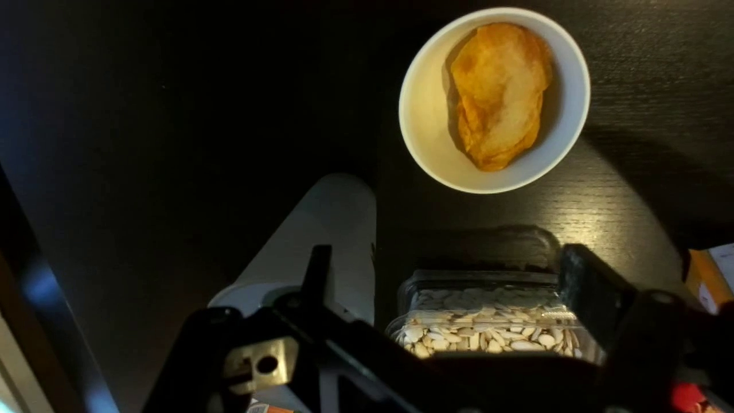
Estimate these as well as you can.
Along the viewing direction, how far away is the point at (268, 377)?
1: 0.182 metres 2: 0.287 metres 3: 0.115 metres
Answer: 3
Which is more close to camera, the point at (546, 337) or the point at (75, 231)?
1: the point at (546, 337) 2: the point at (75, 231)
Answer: 1
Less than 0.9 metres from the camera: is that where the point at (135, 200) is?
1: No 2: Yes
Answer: 2
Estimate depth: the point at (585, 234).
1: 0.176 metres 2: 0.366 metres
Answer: 2
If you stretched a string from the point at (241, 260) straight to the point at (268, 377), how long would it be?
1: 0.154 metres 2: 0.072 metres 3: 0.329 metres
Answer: 3
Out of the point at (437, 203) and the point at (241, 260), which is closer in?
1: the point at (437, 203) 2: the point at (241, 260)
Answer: 1
